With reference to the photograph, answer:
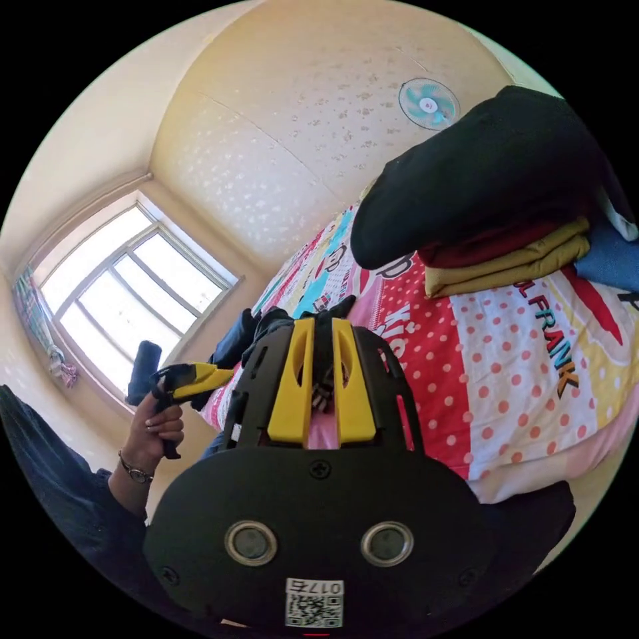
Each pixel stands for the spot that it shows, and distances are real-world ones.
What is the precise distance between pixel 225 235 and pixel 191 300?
1.178 m

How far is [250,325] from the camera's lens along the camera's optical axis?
1125 millimetres

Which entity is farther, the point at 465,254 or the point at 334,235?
the point at 334,235

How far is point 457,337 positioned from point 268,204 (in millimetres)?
2626

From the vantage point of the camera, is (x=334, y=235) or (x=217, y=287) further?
(x=217, y=287)

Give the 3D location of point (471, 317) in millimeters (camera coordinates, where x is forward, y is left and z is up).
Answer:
(208, -206, 13)

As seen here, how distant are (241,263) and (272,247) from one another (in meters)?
0.617

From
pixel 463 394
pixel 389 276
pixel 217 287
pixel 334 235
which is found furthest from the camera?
pixel 217 287

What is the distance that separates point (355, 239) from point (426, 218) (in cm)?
12.4

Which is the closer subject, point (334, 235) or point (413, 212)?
point (413, 212)

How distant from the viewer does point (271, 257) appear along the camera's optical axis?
273.2cm

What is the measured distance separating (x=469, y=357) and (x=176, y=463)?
107.75 inches

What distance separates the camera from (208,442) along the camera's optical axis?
1789mm

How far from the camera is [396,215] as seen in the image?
0.221 metres

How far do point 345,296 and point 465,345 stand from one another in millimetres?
415

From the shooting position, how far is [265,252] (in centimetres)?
269.9

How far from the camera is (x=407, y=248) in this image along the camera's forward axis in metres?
0.220

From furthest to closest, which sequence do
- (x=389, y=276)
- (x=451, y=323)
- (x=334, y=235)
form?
(x=334, y=235) > (x=389, y=276) > (x=451, y=323)

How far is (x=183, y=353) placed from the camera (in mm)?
1984

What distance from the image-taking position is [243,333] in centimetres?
101.5

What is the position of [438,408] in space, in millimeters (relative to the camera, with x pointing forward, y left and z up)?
(175, -132, -91)

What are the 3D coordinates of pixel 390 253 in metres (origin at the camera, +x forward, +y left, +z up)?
(0.244, -0.098, 0.104)

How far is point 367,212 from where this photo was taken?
0.277m
